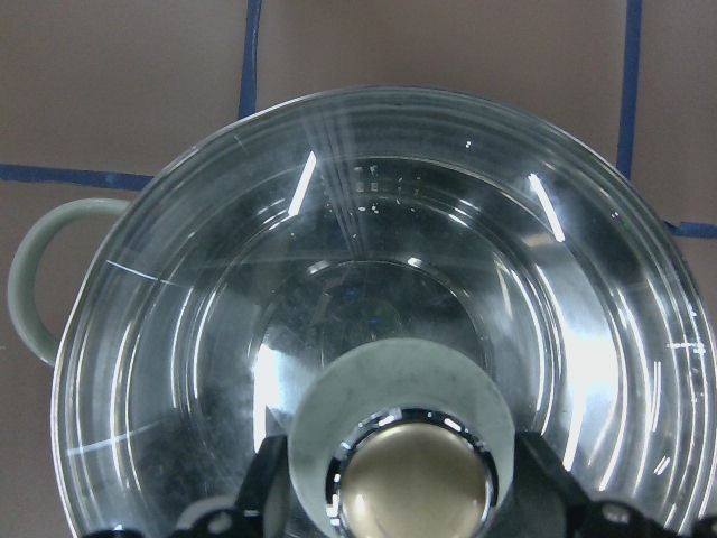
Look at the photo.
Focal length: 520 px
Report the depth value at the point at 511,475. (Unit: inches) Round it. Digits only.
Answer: 6
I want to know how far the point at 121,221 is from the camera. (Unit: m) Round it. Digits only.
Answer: 0.18
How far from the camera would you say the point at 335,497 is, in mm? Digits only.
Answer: 132
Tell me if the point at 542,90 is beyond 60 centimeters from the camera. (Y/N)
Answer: N
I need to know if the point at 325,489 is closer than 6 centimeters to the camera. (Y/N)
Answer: N
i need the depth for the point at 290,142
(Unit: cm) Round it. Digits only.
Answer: 19
